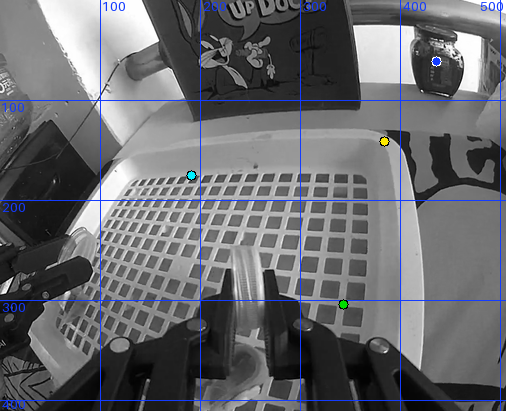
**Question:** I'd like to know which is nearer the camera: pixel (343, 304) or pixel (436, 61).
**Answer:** pixel (343, 304)

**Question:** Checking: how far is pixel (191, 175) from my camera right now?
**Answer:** 0.252 m

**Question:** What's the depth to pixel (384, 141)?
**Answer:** 0.172 m

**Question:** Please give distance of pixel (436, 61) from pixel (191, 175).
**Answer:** 0.346 m

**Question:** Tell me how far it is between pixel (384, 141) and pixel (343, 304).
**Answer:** 0.127 m

